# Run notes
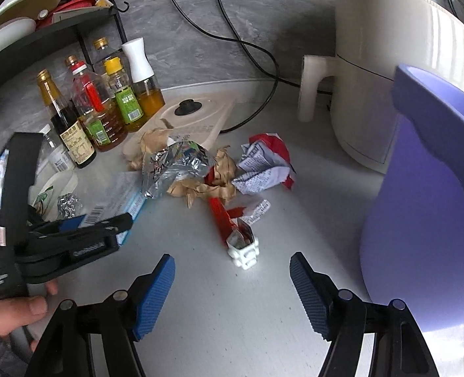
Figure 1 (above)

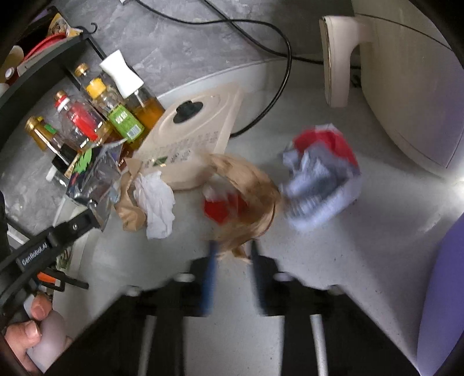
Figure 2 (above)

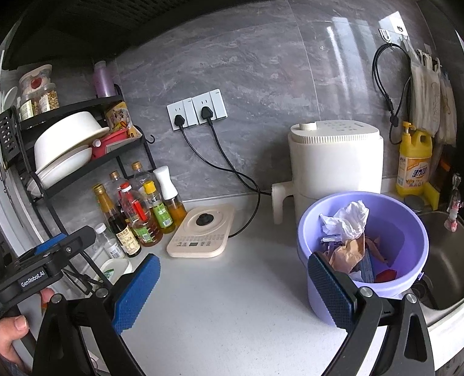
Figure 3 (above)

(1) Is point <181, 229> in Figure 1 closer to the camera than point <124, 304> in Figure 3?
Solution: no
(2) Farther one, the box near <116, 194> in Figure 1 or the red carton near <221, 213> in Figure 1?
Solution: the box
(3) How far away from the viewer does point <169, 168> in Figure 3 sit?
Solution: 0.624 m
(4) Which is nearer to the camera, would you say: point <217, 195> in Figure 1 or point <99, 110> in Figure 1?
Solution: point <217, 195> in Figure 1
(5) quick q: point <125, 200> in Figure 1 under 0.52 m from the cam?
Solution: yes
